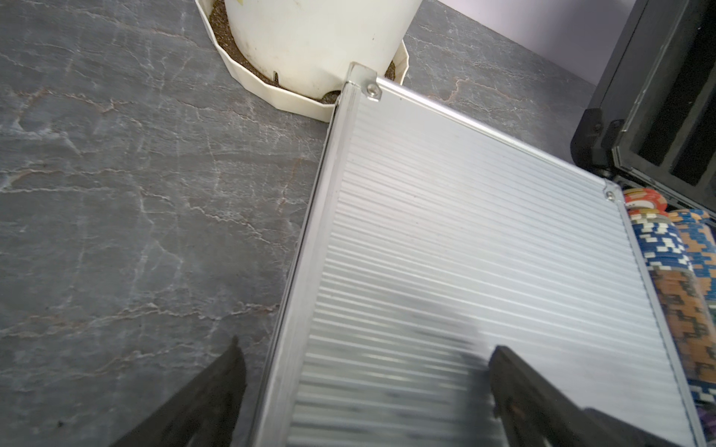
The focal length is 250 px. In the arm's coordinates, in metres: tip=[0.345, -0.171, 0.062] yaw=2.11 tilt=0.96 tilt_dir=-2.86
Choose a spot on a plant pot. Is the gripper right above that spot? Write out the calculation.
Plant pot: pixel (282, 98)
Going straight down, the gripper lands at: (360, 362)
Gap right in the picture ≈ -0.046 m
Gap up in the picture ≈ 0.151 m
Picture right, in the arm's axes = (cos(yaw), sin(yaw)) = (cos(2.11), sin(2.11)) = (-0.513, 0.858)
Picture up, in the arm's axes = (-sin(yaw), cos(yaw)) = (-0.858, -0.513)
Move = gap right × picture right + gap up × picture up = -0.046 × (-0.513, 0.858) + 0.151 × (-0.858, -0.513) = (-0.106, -0.117) m
Goal = tip + move = (0.345, -0.171) + (-0.106, -0.117) = (0.239, -0.288) m
Length of the move = √((-0.106)² + (-0.117)²) = 0.158 m
Lined up (within 0.02 m)? 0.158 ≥ 0.02, so no
